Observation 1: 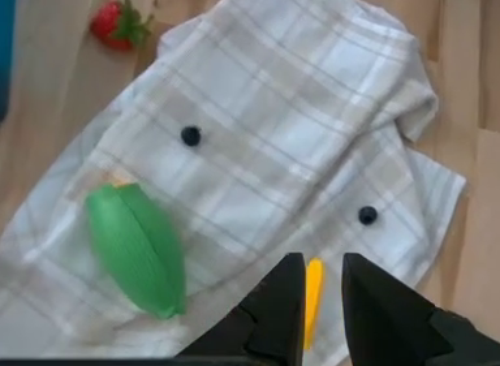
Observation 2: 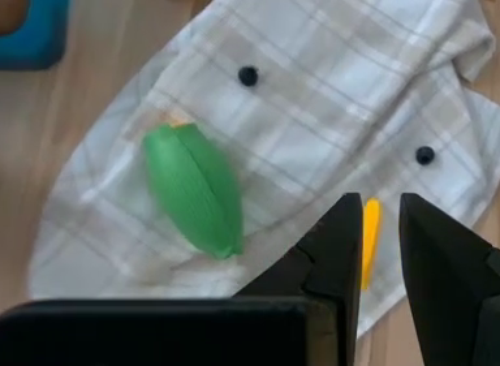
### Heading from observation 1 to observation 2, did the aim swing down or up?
Down

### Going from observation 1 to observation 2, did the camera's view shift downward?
Yes

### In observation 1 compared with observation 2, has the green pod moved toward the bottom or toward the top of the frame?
Toward the bottom

